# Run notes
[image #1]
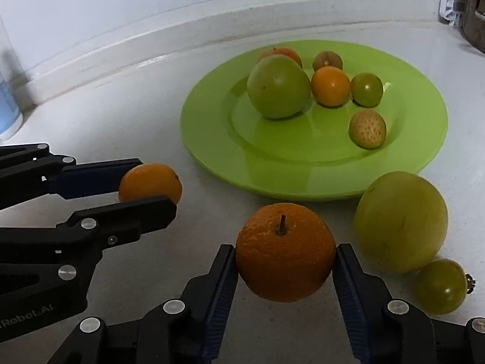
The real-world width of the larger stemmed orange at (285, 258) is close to 3.8 cm.
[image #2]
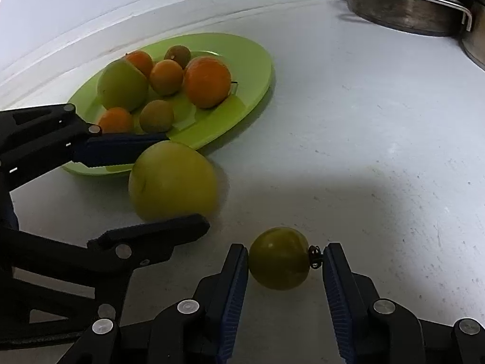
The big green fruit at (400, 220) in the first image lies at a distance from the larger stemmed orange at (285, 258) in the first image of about 5.4 cm.
